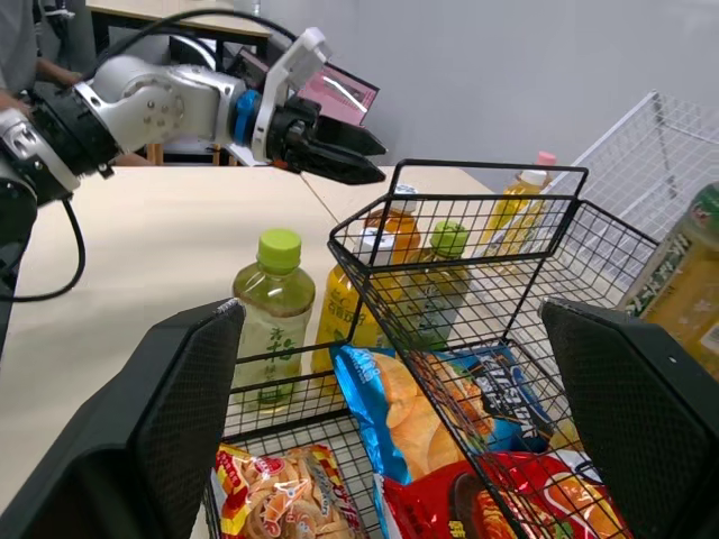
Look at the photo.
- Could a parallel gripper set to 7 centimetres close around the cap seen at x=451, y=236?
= Yes.
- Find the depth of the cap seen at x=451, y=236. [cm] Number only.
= 37.3
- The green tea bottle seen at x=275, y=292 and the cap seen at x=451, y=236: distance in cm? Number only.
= 15.4
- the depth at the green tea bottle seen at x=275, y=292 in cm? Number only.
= 32.4
